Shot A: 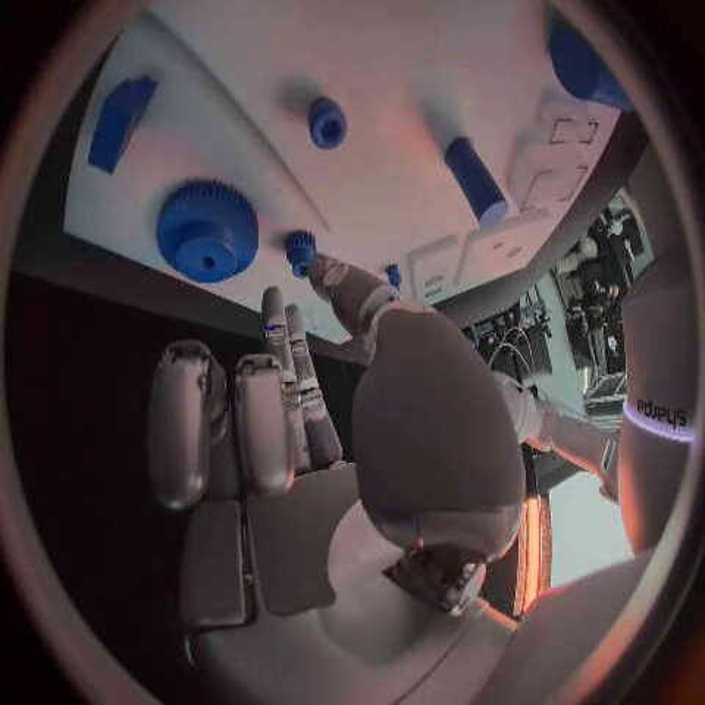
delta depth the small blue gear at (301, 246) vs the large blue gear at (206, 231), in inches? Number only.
1.9
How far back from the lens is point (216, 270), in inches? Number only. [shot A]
4.1
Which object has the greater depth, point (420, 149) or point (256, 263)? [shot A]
point (256, 263)
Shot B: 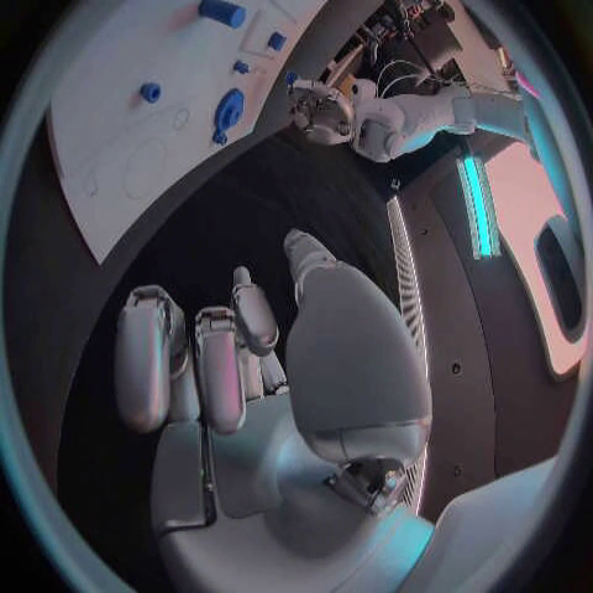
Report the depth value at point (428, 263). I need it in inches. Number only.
58.4
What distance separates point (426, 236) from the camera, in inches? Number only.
63.6
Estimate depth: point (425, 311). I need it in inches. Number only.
52.1
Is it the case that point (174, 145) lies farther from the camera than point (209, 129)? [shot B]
No.
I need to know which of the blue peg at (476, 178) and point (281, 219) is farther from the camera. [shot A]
point (281, 219)
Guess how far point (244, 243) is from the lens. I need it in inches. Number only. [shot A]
3.9
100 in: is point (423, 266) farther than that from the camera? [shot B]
No.
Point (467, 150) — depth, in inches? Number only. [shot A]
2.7
